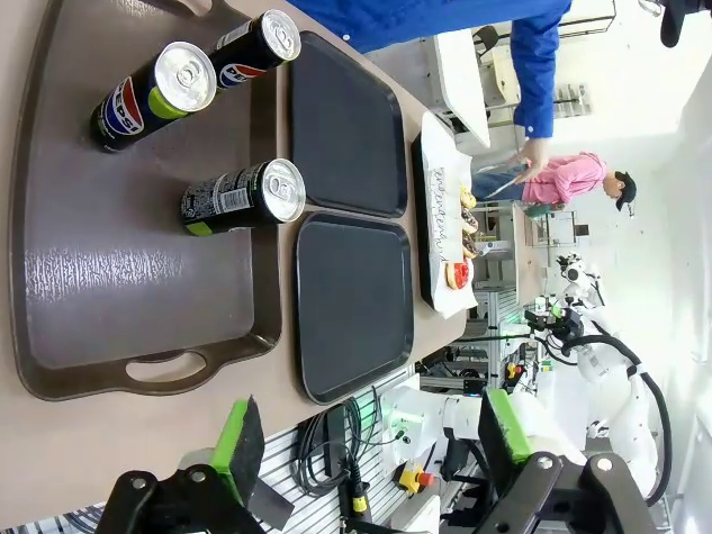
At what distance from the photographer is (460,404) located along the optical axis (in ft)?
3.23

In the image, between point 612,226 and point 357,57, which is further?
point 612,226

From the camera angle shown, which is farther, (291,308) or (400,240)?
(400,240)

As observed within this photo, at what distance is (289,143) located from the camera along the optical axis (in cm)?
50.3

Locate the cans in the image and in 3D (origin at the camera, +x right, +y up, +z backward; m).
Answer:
[242, 198], at (-0.088, 0.053, -0.306)

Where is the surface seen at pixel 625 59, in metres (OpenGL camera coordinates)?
(3.201, 2.483, -3.637)

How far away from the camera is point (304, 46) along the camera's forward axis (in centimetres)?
53.6

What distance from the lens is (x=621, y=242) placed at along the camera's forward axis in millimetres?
3855

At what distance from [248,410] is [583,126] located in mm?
4833

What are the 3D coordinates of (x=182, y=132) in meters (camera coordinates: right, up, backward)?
(-0.171, 0.134, -0.364)

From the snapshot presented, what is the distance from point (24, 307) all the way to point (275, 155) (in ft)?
1.00

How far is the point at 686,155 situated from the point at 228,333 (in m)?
4.84

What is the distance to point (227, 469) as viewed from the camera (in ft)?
0.32

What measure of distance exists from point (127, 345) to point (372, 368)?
1.401 ft

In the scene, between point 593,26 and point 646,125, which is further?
point 593,26

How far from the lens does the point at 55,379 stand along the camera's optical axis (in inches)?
9.58

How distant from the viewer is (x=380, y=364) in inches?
26.91

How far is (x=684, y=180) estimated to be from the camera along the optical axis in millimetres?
3303
